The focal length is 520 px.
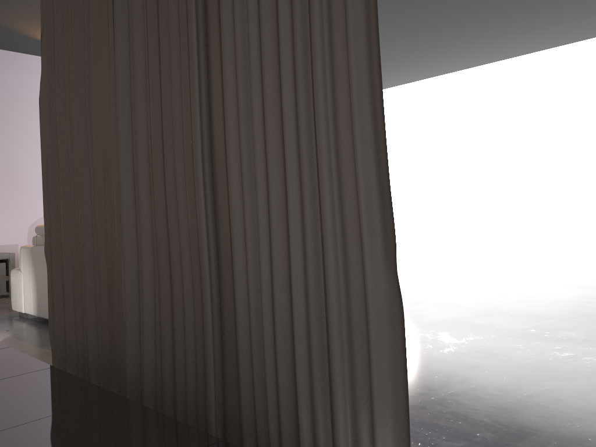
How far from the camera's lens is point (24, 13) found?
17.1ft

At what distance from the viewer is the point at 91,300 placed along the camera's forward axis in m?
2.08

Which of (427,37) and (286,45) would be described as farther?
(427,37)

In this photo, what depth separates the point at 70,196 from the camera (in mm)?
2202

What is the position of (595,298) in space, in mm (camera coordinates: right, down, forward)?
(2510, 852, 4355)

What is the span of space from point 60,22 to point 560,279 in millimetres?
5358

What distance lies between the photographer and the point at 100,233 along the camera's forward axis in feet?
6.56

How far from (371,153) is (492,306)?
3.59m

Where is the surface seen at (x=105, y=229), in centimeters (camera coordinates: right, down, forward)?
(-74, 12, 199)

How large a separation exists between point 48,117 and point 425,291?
13.0ft

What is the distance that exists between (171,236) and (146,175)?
27cm

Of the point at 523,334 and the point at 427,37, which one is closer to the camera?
the point at 523,334

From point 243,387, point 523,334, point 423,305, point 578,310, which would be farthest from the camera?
point 423,305

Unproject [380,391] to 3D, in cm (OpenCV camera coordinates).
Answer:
(18, 41, 109)

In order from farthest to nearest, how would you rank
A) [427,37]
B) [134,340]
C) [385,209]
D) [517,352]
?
[427,37] > [517,352] > [134,340] > [385,209]

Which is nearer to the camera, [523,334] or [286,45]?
[286,45]

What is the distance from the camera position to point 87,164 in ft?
6.88

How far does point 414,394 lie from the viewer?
231 centimetres

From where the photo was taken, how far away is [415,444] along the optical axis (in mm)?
1815

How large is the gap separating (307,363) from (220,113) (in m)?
0.73

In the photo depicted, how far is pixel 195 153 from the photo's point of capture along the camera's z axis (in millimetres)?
1543

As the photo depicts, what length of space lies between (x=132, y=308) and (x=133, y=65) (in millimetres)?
864

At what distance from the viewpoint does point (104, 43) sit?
78.2 inches
